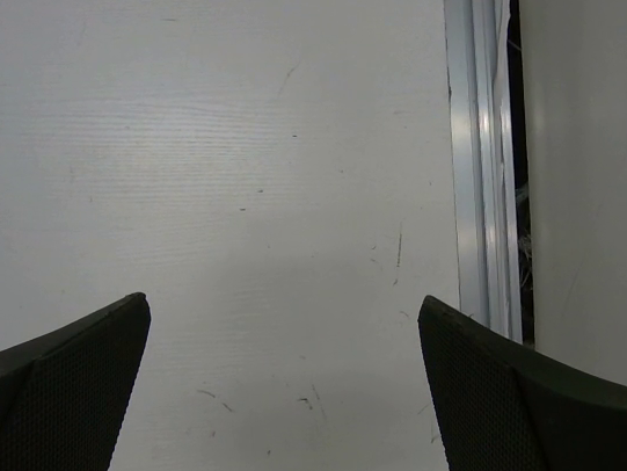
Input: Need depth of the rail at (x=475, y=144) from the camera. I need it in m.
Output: 0.427
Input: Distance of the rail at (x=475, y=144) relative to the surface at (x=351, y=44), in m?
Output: 0.145
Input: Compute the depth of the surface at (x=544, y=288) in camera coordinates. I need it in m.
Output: 0.439
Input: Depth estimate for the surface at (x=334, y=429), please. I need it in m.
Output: 0.399
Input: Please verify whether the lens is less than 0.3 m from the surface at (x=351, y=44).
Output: No
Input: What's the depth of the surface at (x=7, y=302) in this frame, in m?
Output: 0.366
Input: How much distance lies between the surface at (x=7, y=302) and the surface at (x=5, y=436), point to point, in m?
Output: 0.355
